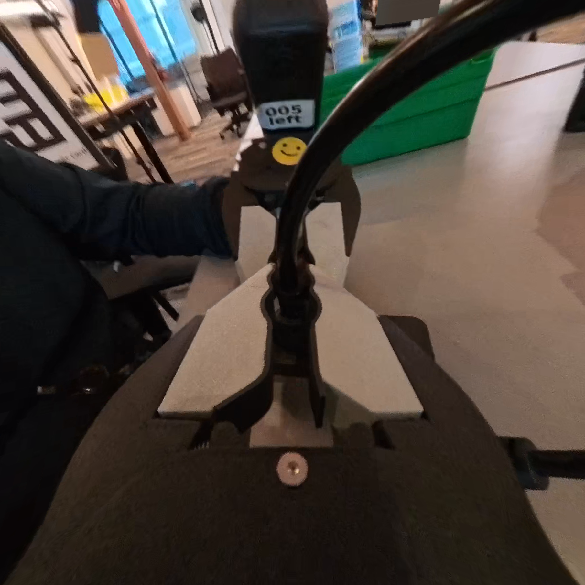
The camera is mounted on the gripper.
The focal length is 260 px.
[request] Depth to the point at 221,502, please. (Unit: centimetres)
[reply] 4.6 cm from the camera.
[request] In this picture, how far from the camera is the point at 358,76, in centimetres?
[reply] 49.7 cm or so.
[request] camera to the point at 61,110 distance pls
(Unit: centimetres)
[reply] Approximately 59.4 cm.
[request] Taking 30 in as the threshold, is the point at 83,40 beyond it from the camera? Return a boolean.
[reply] True
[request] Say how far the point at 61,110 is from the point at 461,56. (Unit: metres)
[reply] Somewhere around 0.871 m.
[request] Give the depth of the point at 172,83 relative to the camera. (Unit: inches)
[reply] 181.2 in or so.
